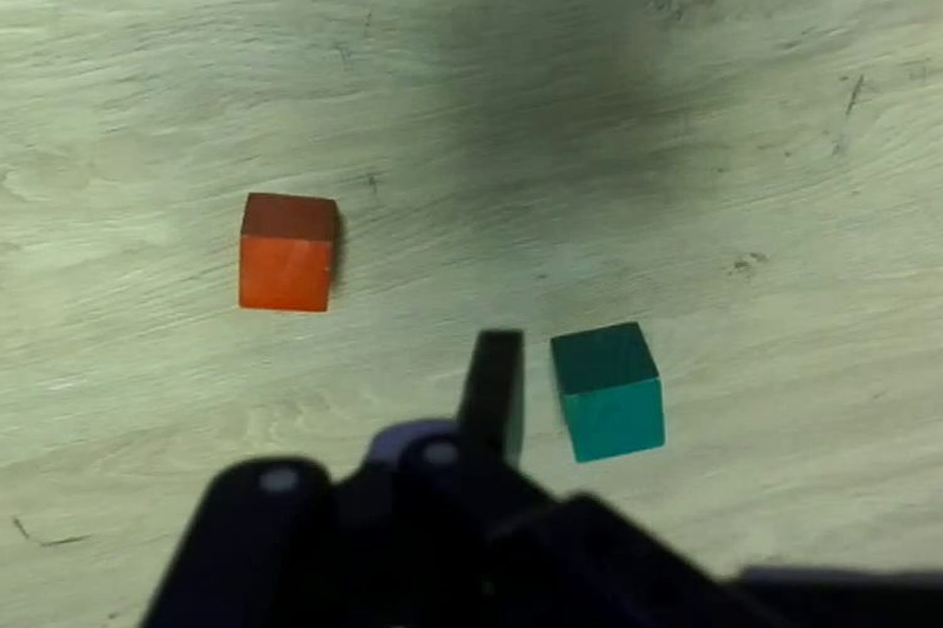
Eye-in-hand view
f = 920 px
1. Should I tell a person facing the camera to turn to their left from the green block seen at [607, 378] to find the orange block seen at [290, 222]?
no
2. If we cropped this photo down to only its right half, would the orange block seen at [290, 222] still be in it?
no
